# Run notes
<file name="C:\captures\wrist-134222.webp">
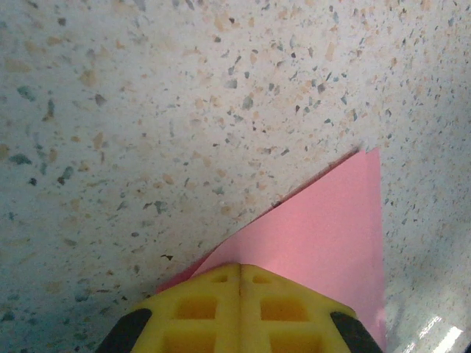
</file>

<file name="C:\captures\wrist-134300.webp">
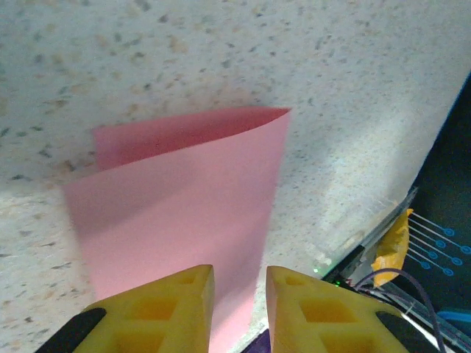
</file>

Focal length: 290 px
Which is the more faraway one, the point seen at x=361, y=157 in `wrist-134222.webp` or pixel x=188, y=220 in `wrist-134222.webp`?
the point seen at x=361, y=157 in `wrist-134222.webp`

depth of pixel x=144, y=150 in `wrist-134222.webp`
~68mm

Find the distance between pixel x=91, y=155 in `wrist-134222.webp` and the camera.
~62mm

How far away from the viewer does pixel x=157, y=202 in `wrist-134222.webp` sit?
~73mm

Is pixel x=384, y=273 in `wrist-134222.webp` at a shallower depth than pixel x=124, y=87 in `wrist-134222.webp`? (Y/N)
N

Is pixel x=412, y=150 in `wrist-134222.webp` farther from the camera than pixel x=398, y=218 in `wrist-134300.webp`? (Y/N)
N

